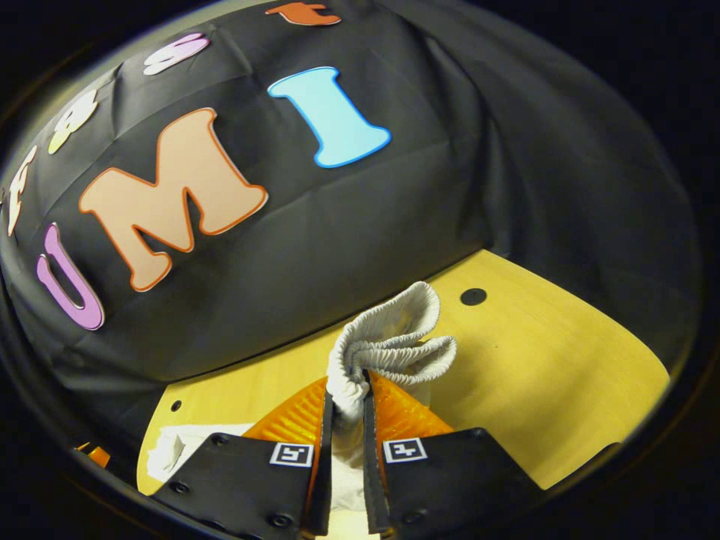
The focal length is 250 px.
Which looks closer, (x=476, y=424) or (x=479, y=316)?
(x=476, y=424)

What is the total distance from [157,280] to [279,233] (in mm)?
340

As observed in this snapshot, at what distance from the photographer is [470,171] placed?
52.9cm

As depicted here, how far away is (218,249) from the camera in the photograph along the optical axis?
45.0 cm

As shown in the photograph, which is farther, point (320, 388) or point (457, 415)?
point (457, 415)

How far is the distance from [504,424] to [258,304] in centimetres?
54.4

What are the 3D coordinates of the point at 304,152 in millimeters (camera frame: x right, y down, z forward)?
(-108, -273, 427)

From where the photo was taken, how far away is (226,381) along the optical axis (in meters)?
0.491

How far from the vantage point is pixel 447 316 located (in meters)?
0.428

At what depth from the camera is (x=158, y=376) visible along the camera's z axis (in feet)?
1.705

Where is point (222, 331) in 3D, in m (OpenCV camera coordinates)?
(-0.353, 0.181, 0.527)

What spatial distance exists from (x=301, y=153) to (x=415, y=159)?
249 millimetres

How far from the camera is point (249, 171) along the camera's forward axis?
41.1 centimetres

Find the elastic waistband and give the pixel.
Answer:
[391,337]

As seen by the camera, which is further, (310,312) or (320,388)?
(310,312)

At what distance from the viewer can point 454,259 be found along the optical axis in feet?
2.017

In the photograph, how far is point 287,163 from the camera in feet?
1.407

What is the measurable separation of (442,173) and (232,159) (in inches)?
18.50
